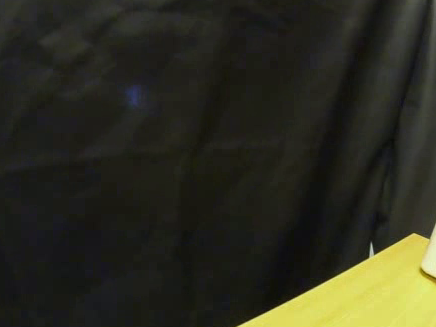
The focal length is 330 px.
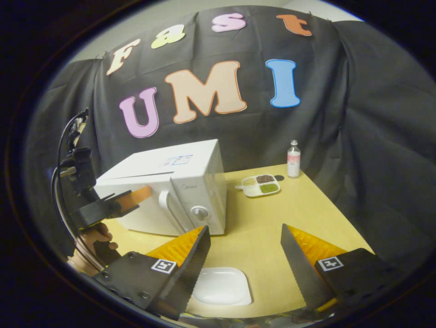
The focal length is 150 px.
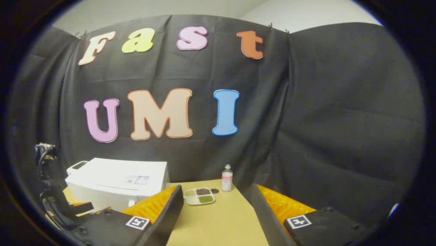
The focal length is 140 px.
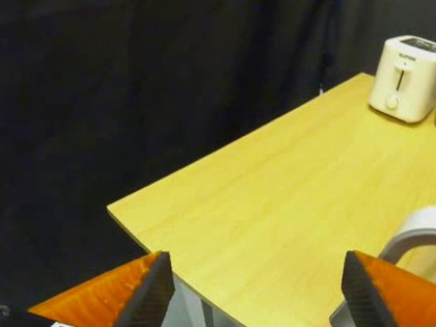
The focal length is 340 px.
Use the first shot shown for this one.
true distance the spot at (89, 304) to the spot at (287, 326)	13.2 inches.
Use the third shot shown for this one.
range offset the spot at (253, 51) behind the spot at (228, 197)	8.0 inches.
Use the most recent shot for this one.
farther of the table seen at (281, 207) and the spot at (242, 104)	The spot at (242, 104).
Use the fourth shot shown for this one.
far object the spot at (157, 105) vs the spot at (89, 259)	The spot at (89, 259).
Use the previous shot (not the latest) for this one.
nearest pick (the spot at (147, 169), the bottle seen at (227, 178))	The spot at (147, 169).
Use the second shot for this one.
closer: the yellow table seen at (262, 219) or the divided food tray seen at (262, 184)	The yellow table.
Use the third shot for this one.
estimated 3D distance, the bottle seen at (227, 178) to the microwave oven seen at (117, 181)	22.0 inches.
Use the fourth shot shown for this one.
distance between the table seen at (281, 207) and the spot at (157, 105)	13.7 inches.
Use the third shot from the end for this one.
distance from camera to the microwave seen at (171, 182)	12.7 inches.
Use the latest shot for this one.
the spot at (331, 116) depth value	23.9 inches.
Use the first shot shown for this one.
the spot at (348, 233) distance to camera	33.5 inches.
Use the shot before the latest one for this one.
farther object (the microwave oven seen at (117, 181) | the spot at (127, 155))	The spot at (127, 155).
